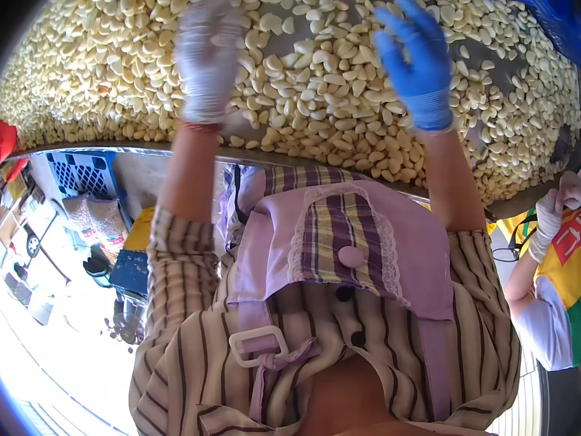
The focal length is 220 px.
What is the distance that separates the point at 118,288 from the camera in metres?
1.60

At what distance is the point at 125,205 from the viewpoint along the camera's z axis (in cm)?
200.0

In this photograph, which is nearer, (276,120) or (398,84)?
(398,84)

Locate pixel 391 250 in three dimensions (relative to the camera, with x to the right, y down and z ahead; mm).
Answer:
(84, 27, 172)

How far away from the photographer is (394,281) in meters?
0.15

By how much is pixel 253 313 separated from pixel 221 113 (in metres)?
0.20

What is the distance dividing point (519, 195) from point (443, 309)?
0.57m

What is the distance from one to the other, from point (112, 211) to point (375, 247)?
8.202 feet

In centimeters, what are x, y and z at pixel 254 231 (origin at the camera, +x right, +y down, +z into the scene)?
(-3.5, 1.3, 21.4)

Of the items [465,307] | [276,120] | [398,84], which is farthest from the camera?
[276,120]

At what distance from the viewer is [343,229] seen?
0.18 m

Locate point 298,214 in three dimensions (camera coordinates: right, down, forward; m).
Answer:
(0.006, -0.003, 0.189)

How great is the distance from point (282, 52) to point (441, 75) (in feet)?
0.77

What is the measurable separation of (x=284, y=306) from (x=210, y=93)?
0.679 feet

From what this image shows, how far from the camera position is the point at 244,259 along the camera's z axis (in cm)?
18.6

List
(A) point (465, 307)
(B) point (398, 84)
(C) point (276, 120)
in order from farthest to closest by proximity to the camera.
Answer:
(C) point (276, 120) → (B) point (398, 84) → (A) point (465, 307)

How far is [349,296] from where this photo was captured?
0.533 ft

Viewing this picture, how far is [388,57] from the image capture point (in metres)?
0.17

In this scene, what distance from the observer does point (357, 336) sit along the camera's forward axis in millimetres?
139

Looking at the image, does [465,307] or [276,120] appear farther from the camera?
[276,120]

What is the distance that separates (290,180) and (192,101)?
0.571 feet

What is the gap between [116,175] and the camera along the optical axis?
1600 mm
